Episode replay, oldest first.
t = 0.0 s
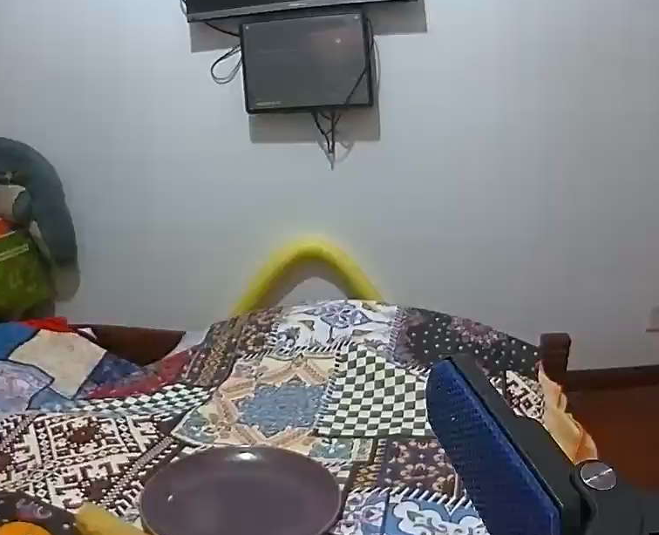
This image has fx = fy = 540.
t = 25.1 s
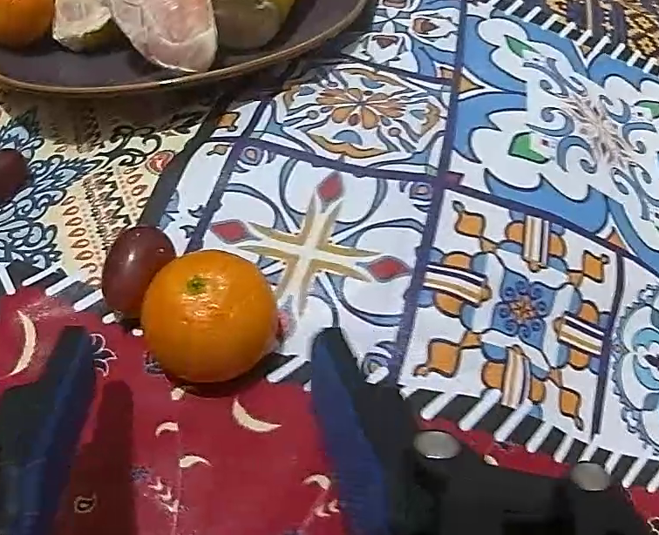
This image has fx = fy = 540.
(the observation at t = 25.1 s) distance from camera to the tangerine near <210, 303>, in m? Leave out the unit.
0.12
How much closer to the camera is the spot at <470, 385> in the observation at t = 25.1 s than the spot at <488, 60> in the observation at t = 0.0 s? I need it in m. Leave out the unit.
1.37
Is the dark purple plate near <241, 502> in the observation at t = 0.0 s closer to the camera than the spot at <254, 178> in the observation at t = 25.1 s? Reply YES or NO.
NO.
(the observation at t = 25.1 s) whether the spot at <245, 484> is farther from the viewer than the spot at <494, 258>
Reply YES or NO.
NO.
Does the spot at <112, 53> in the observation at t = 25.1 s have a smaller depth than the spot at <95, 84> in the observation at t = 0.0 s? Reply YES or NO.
YES.
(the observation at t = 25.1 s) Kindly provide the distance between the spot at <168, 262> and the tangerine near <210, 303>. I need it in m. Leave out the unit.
0.02
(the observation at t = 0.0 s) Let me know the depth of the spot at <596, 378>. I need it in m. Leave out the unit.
1.73
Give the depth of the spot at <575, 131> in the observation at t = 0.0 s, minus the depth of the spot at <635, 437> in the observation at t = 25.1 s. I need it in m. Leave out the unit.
1.39
